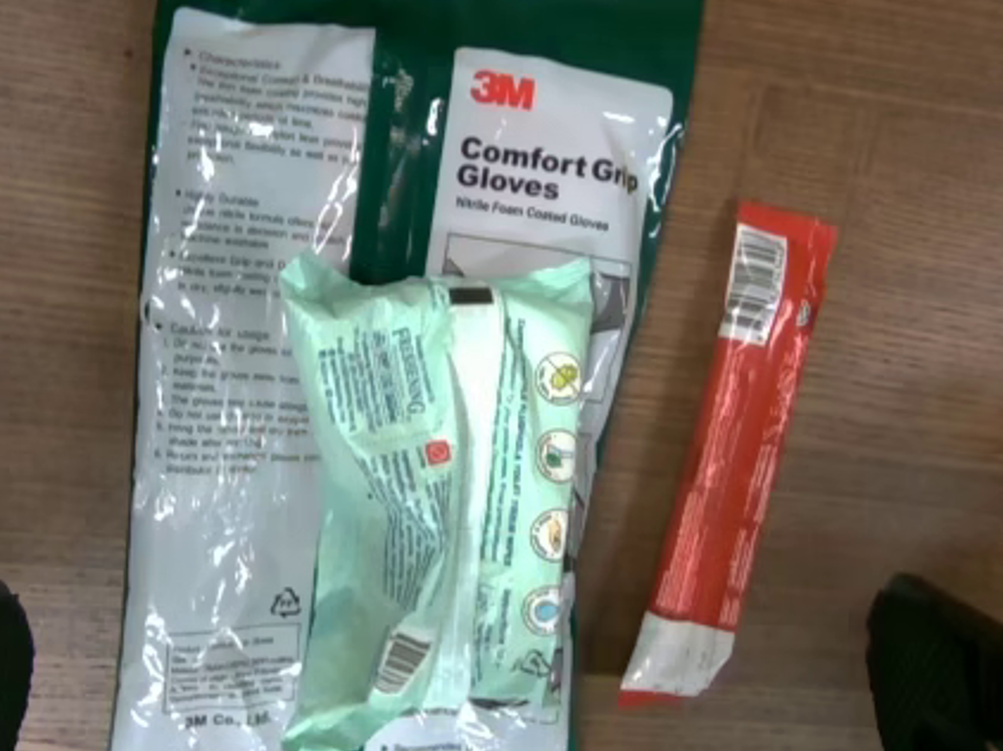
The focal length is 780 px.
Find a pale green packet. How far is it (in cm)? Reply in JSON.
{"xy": [436, 357], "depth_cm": 18.0}
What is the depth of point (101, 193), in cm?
20.4
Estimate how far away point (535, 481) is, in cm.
18.6
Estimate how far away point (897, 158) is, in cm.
22.9
